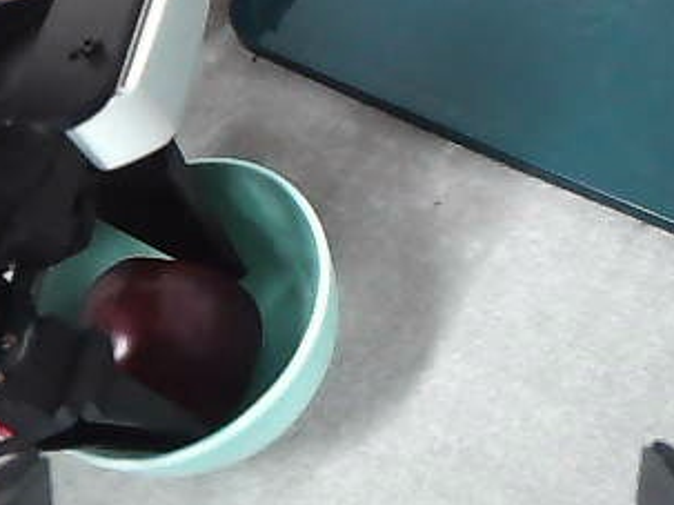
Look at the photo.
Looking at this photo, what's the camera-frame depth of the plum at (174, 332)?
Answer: 325 millimeters
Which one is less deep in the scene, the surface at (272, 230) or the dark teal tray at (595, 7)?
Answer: The surface at (272, 230)
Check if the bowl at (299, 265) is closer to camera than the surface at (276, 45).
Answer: Yep
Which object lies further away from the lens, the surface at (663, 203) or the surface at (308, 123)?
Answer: The surface at (308, 123)
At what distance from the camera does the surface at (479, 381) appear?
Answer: 372 millimeters
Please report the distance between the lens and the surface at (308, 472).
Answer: 372 millimeters
